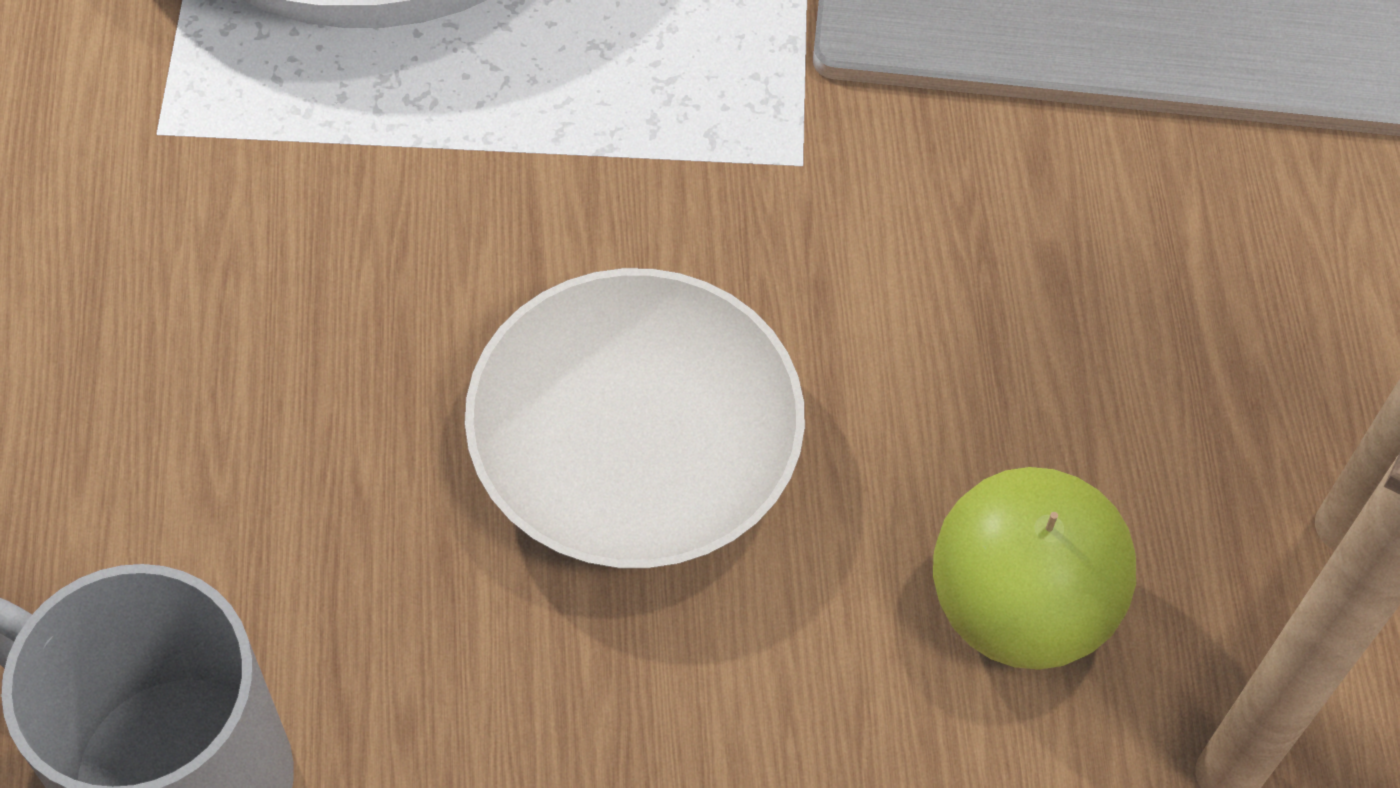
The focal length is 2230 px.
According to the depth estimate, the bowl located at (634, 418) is 83.2cm from the camera.
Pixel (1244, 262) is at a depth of 87.6cm.
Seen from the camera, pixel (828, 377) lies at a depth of 84.7cm.
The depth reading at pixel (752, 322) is 82.6cm.
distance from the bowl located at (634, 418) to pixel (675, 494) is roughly 3.5cm
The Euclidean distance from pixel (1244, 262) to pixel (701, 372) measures 22.1cm.
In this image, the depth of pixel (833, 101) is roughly 90.9cm.
